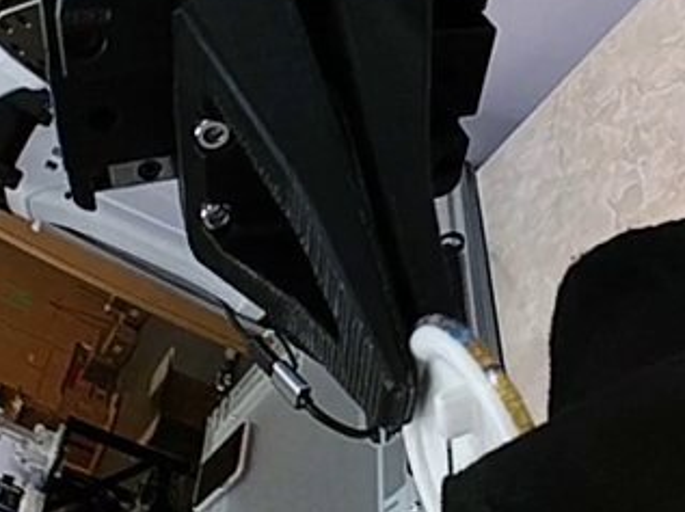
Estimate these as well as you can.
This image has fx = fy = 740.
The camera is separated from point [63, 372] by 4.969 metres.
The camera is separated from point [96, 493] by 3.447 metres.
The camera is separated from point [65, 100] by 0.142 metres.
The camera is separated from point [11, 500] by 3.150 metres.
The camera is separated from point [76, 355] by 5.060 metres.
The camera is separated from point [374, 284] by 0.109 metres.
